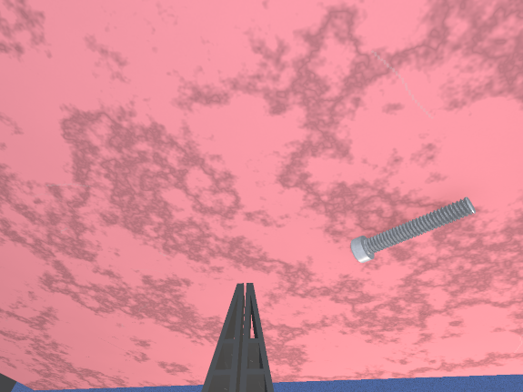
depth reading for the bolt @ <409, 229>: 6.4 inches
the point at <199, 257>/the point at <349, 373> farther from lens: the point at <349, 373>
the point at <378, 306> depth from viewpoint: 8.8 inches
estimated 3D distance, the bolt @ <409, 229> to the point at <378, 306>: 3.2 inches
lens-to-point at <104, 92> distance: 5.7 inches
